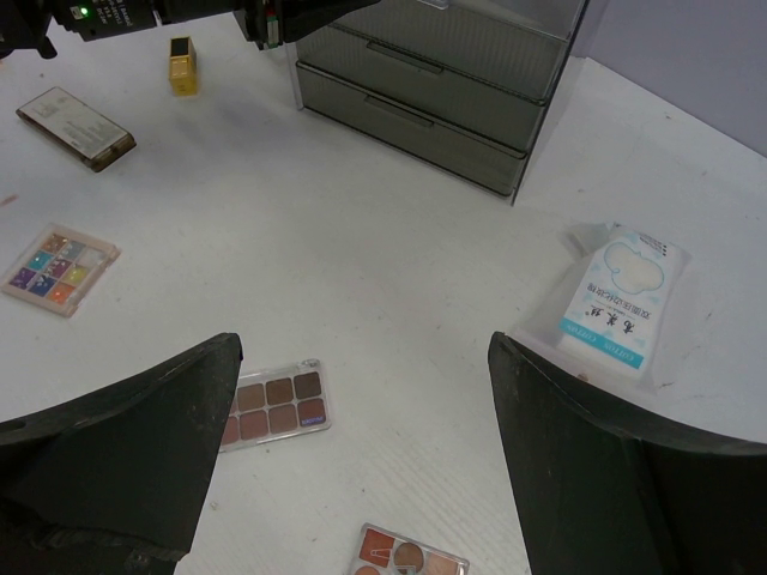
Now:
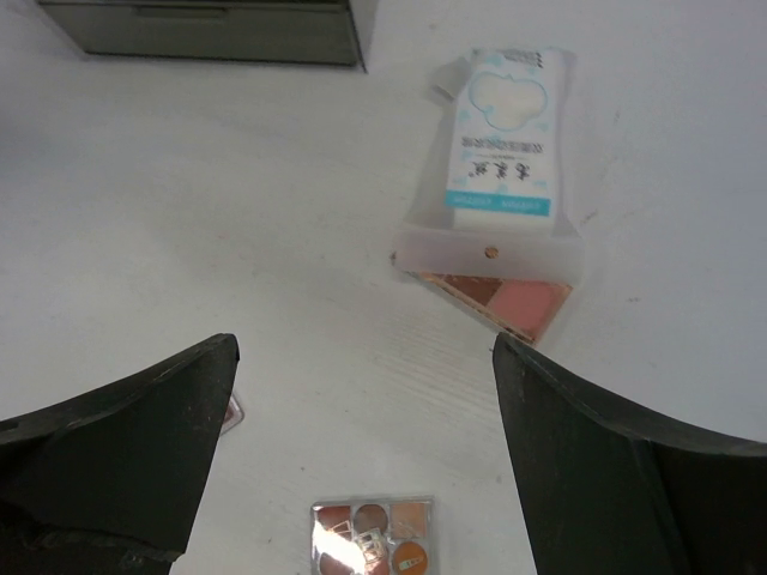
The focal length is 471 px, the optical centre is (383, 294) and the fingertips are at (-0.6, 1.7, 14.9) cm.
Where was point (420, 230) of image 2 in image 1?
[527, 338]
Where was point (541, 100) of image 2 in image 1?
[658, 279]
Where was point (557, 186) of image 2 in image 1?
[652, 349]
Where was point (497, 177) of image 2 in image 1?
[607, 323]
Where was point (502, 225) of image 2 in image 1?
[597, 362]
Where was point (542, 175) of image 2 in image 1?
[642, 336]
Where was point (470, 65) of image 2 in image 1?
[609, 232]
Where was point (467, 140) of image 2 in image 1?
[592, 287]
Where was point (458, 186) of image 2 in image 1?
[574, 317]
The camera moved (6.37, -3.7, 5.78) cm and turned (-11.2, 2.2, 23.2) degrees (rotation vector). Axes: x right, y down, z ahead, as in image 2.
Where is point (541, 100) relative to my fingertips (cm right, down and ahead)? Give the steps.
Match in image 1: (658, 279)
Lens distortion: small
Without the rotation = (658, 279) rotated by (11.2, -2.2, -23.2) degrees = (600, 81)
Disparity in x = 600 - 541 = 59 px
Pixels from centre = 600 - 383 = 217 px
Depth = (focal length * move right - pixels from centre * move ahead) / disparity = (471 * 6.37 - 217 * 5.78) / 59 = (3000.27 - 1254.26) / 59 = 1746.01 / 59 = 29.6 cm
Right of the camera ~ 10.0 cm
Down from the camera ~ -12.4 cm
Offset = (right, down, depth) - fingertips = (10.0, -12.4, 29.6) - (-0.6, 1.7, 14.9) = (10.6, -14.1, 14.7) cm
Between the fingers? no
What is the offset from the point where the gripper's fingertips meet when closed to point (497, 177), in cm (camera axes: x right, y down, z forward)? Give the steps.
Match in image 1: (607, 323)
Lens distortion: small
Without the rotation = (607, 323) rotated by (11.2, -2.2, -23.2) degrees = (566, 145)
Disparity in x = 566 - 497 = 69 px
Pixels from centre = 566 - 383 = 183 px
Depth = (focal length * move right - pixels from centre * move ahead) / disparity = (471 * 6.37 - 183 * 5.78) / 69 = (3000.27 - 1057.74) / 69 = 1942.53 / 69 = 28.2 cm
Right of the camera = (x - centre x) * depth / focal length = (497 - 383) * 28.2 / 471 = 6.8 cm
Down from the camera = (y - centre y) * depth / focal length = (177 - 294) * 28.2 / 471 = -7.0 cm
Offset = (right, down, depth) - fingertips = (6.8, -7.0, 28.2) - (-0.6, 1.7, 14.9) = (7.4, -8.7, 13.3) cm
Between the fingers? no
